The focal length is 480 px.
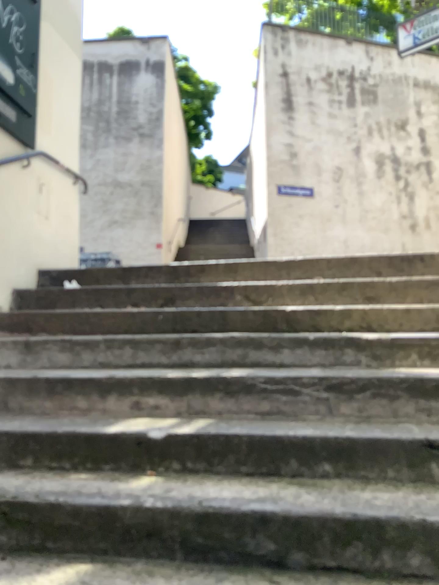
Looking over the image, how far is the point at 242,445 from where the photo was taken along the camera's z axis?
1.70 m

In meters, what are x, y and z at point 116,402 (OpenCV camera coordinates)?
(-0.45, 0.48, 2.05)

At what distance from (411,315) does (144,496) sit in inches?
65.2

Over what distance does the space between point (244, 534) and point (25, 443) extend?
96cm

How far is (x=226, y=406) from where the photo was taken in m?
1.97

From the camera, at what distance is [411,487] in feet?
4.88

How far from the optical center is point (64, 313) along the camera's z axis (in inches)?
117

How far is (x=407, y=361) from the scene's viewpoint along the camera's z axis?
2.10 meters

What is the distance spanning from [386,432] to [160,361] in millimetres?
1071

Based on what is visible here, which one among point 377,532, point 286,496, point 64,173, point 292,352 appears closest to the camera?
point 377,532

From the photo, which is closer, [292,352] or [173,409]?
[173,409]

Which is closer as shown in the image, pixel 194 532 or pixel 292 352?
pixel 194 532

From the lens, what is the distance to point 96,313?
2.92m

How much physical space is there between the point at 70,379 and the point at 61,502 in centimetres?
75

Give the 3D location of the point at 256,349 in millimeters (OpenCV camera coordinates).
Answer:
(173, 286, 2324)

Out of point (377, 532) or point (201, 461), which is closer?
point (377, 532)

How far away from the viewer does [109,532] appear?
1437 millimetres

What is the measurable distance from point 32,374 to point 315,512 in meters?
1.45

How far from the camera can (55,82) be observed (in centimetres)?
388

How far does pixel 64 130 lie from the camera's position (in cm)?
396

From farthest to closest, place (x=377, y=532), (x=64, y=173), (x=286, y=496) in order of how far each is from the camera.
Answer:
1. (x=64, y=173)
2. (x=286, y=496)
3. (x=377, y=532)

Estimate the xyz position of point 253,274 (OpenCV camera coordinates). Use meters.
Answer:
(0.21, -0.11, 3.03)

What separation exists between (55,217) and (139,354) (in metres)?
1.92
